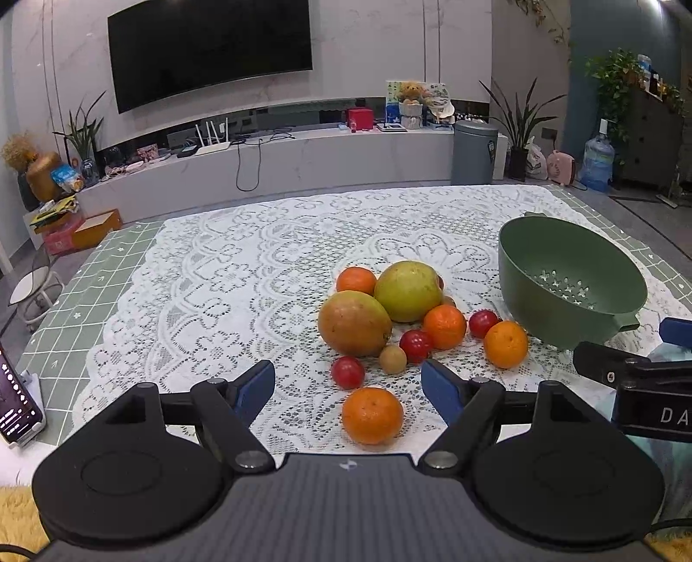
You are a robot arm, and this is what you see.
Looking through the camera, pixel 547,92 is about 6 feet away.
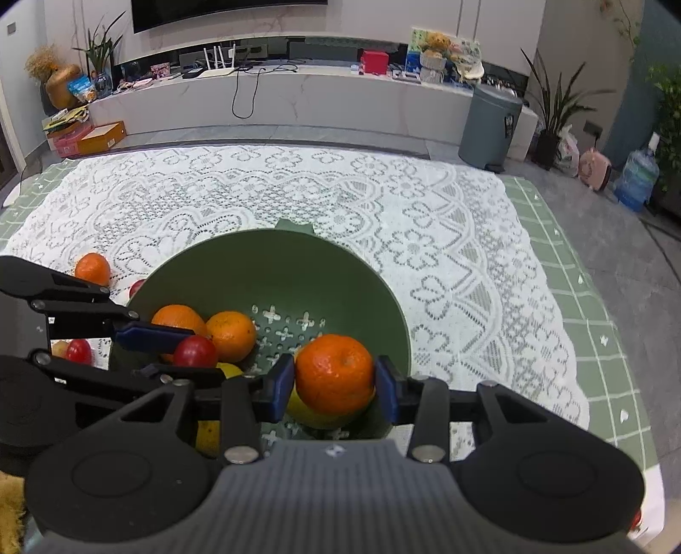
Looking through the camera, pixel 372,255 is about 1 foot away.
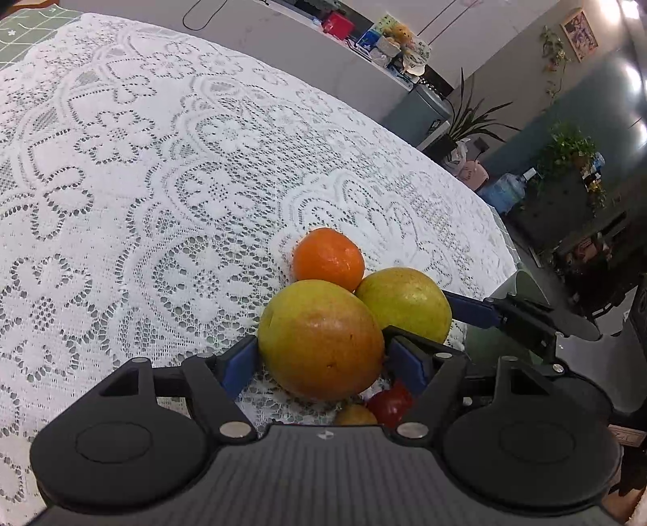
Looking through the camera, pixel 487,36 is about 4 feet away.
